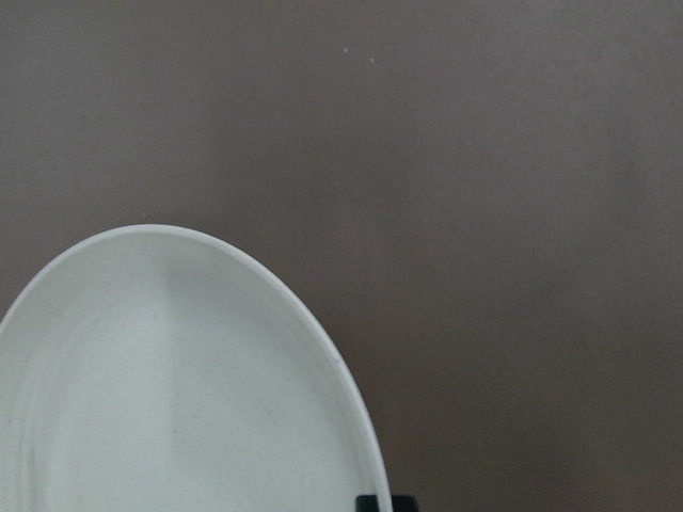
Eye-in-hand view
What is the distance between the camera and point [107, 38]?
Around 0.276 meters
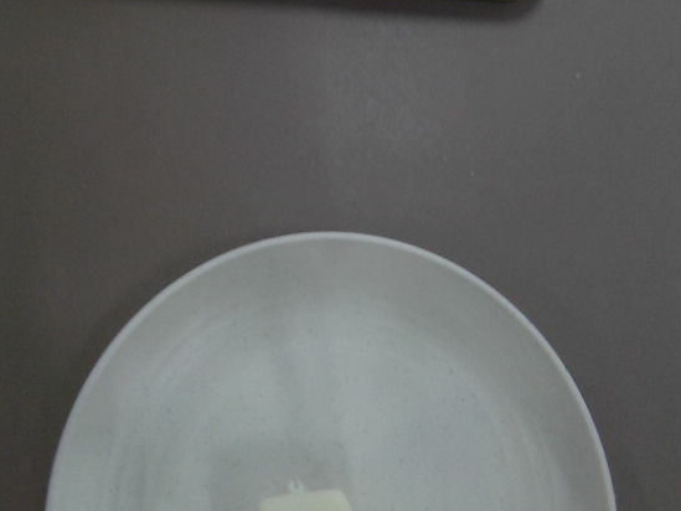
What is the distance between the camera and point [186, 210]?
Around 0.254 meters
